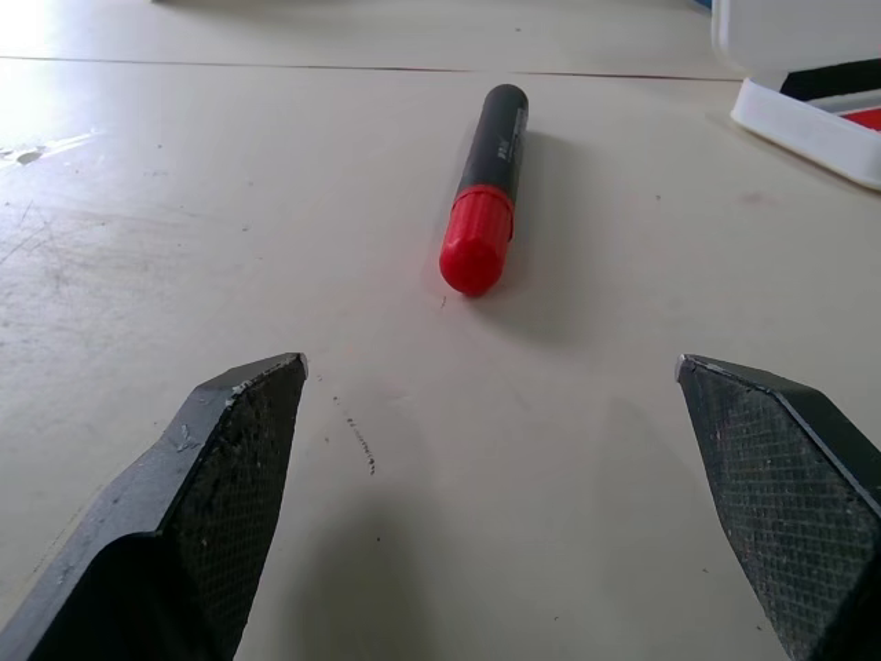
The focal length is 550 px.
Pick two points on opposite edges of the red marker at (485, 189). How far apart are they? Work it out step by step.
Real size ≈ 1.7 cm
Edges: (460, 183), (515, 197)
Size in pixels = √((515 - 460)² + (197 - 183)²) = 57 px
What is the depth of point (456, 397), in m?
0.124
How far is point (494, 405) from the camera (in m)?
0.122
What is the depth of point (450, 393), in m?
0.125
